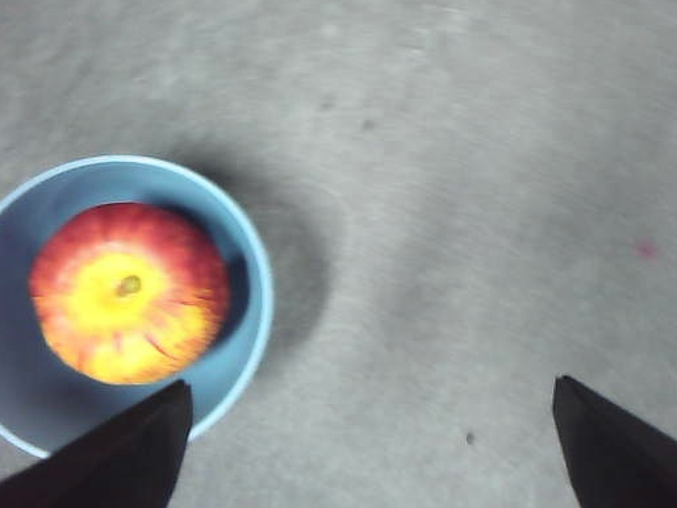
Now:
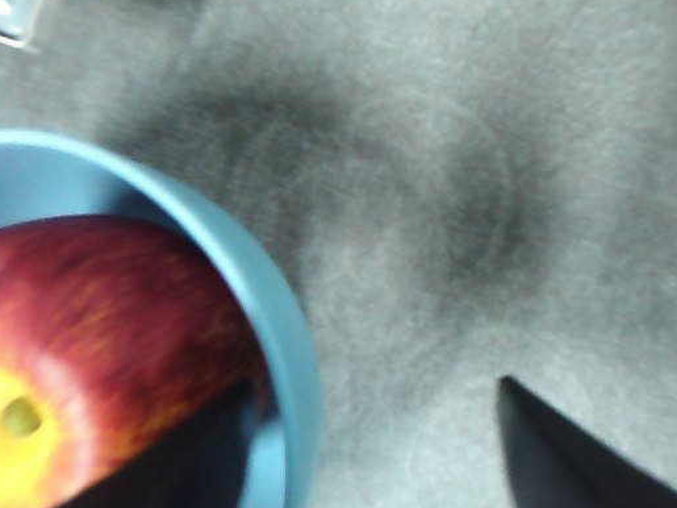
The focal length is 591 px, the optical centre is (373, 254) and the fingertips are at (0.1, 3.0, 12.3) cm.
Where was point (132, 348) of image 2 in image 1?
[195, 255]
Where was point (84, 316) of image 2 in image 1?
[174, 238]
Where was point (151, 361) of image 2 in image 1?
[202, 264]
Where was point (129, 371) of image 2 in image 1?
[194, 264]
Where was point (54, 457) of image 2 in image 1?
[155, 298]
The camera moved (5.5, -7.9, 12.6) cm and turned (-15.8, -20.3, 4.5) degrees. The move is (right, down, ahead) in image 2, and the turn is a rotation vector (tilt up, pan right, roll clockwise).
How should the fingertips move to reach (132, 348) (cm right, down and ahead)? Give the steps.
In image 1: (195, 255)
Lens distortion: small
Corrected for the turn = (195, 255) rotated by (15.8, 20.3, -4.5) degrees = (402, 96)
Parallax in x = 402 - 132 = 270 px
Pixels from centre = 402 - 373 = 29 px
Depth = (focal length × move right - pixels from centre × move ahead) / parallax = (591 × 5.5 - 29 × 12.6) / 270 = (3250.5 - 365.4) / 270 = 2885.1 / 270 = 10.7 cm
Right of the camera = (x - centre x) × depth / focal length = (132 - 373) × 10.7 / 591 = -4.4 cm
Down from the camera = (y - centre y) × depth / focal length = (348 - 254) × 10.7 / 591 = 1.7 cm
Offset = (right, down, depth) - fingertips = (-4.4, 1.7, 10.7) - (0.1, 3.0, 12.3) = (-4.5, -1.3, -1.6) cm
Between the fingers? maybe
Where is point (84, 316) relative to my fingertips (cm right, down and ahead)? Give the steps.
In image 1: (174, 238)
Lens distortion: small
Corrected for the turn = (174, 238) rotated by (15.8, 20.3, -4.5) degrees = (381, 81)
Parallax in x = 381 - 84 = 297 px
Pixels from centre = 381 - 373 = 8 px
Depth = (focal length × move right - pixels from centre × move ahead) / parallax = (591 × 5.5 - 8 × 12.6) / 297 = (3250.5 - 100.8) / 297 = 3149.7 / 297 = 10.6 cm
Right of the camera = (x - centre x) × depth / focal length = (84 - 373) × 10.6 / 591 = -5.2 cm
Down from the camera = (y - centre y) × depth / focal length = (316 - 254) × 10.6 / 591 = 1.1 cm
Offset = (right, down, depth) - fingertips = (-5.2, 1.1, 10.6) - (0.1, 3.0, 12.3) = (-5.3, -1.9, -1.7) cm
Between the fingers? no
